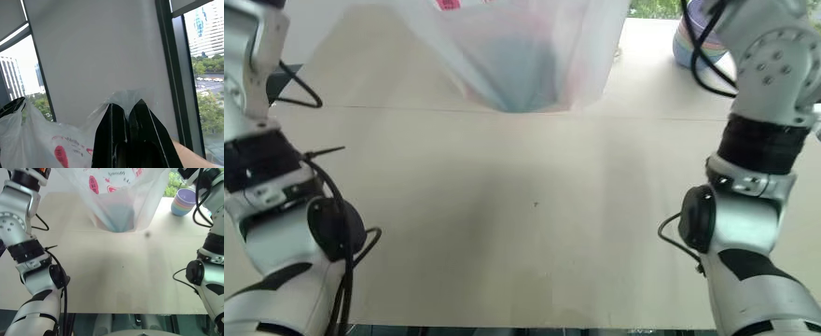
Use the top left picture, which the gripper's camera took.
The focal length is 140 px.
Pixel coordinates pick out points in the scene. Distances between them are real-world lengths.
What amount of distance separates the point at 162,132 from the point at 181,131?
86.8 centimetres

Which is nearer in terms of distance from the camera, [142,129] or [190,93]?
[142,129]

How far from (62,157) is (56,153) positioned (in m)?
0.013

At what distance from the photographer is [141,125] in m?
0.068

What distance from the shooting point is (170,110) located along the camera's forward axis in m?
0.809

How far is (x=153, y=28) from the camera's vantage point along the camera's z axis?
786 millimetres

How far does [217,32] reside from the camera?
2.361 feet

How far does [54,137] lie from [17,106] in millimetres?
87

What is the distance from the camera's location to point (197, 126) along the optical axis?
0.835 meters

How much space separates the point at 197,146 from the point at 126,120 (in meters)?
0.995

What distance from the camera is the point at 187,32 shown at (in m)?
0.775

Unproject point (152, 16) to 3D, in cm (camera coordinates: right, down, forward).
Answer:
(23.9, -38.4, 77.5)

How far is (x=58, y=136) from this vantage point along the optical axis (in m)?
0.242

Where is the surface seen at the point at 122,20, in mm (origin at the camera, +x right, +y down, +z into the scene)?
(75, -388, 835)

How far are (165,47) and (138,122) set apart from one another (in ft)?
2.629

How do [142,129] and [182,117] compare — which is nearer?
[142,129]

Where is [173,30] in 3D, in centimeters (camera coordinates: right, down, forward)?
(35.0, -29.6, 74.9)

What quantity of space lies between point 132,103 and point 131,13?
0.854 m

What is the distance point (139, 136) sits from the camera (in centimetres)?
6.3

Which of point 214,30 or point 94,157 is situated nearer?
point 94,157

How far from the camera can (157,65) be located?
80.3 centimetres
